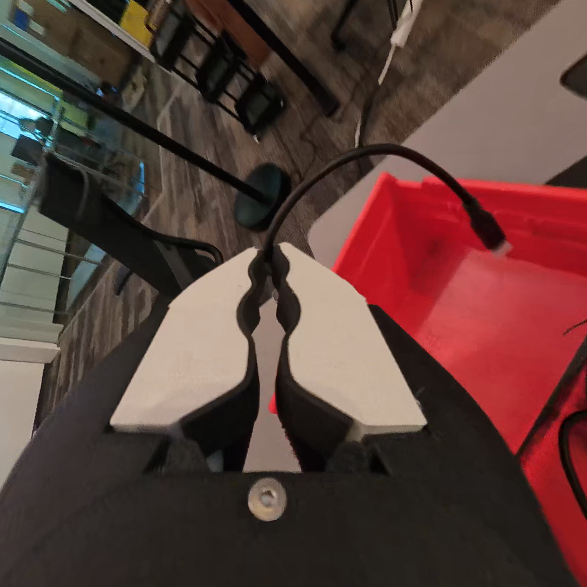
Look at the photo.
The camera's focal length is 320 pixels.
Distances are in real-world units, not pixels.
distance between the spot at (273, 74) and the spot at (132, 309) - 210.9 centimetres
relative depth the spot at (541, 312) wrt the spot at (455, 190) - 9.1 centimetres
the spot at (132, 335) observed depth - 8.1 centimetres
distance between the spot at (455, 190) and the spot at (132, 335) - 15.4 centimetres
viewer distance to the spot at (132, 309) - 263.7 centimetres
